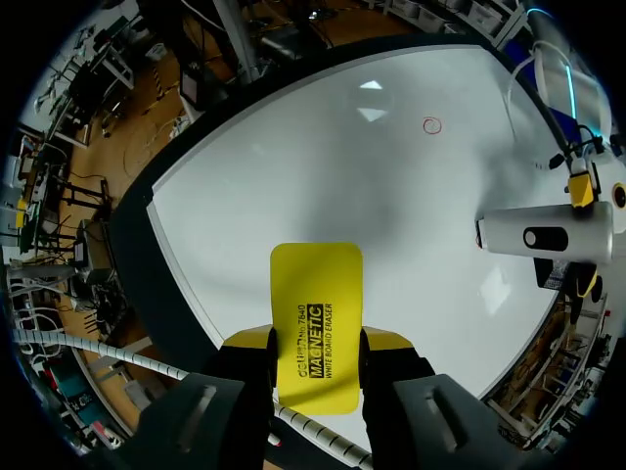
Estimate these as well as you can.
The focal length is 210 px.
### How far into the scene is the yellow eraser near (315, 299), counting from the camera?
about 9.5 centimeters

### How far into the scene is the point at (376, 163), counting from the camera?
about 21.5 centimeters

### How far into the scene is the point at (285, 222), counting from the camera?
about 21.4 centimeters

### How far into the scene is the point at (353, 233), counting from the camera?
about 21.1 centimeters

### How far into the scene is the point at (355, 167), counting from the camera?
about 21.5 centimeters

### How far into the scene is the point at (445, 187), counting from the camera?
about 21.1 centimeters

